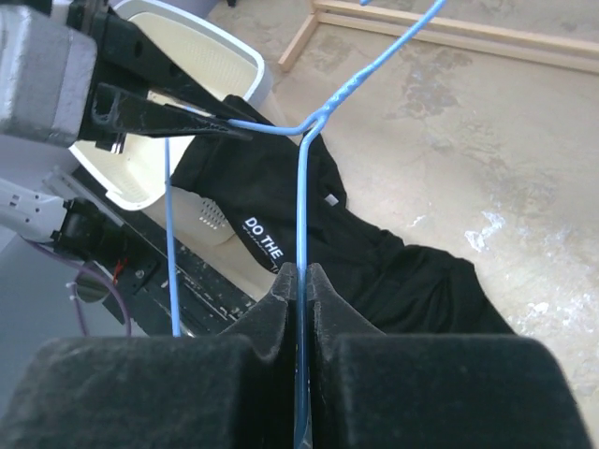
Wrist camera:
Q1. Need the closer of the spot at pixel 271,27 and the spot at pixel 90,74 to the camera. Reply in plain English.
A1. The spot at pixel 90,74, by the look of it.

Q2. Need the closer of the spot at pixel 584,241 and the spot at pixel 84,336 to the camera. Reply in plain English.
A2. The spot at pixel 584,241, by the look of it.

Q3. Need the closer of the spot at pixel 238,16 and the spot at pixel 466,152 to the camera. Reply in plain English.
A3. The spot at pixel 466,152, by the look of it.

Q4. How far into the scene is the spot at pixel 582,102, counting from the camera? [metres] Reply in plain English.
A4. Roughly 0.524m.

Q5. Please give distance of the spot at pixel 84,336 from the spot at pixel 466,152. [metres] Reply in plain English.
A5. approx 0.689m

Q6. what is distance between the spot at pixel 584,241 and the spot at pixel 238,16
[metres] Reply in plain English.
A6. About 0.791m.

Q7. Calculate the distance from the spot at pixel 90,74 to the spot at pixel 582,102. [metres] Reply in plain English.
A7. It's about 0.631m.

